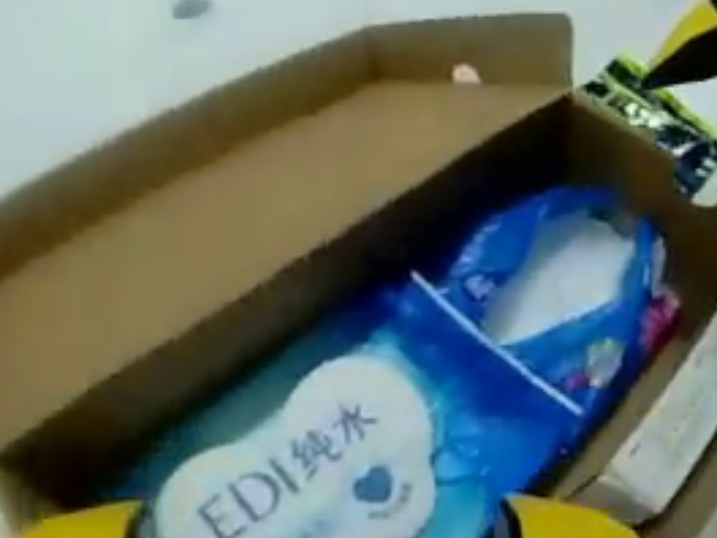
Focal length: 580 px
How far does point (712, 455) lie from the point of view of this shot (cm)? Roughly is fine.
17

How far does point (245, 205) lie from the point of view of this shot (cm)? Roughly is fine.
25

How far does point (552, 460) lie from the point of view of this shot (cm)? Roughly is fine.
21

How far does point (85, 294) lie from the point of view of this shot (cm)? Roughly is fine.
22

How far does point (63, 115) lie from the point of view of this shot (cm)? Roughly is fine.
37

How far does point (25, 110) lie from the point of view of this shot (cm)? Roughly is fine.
38

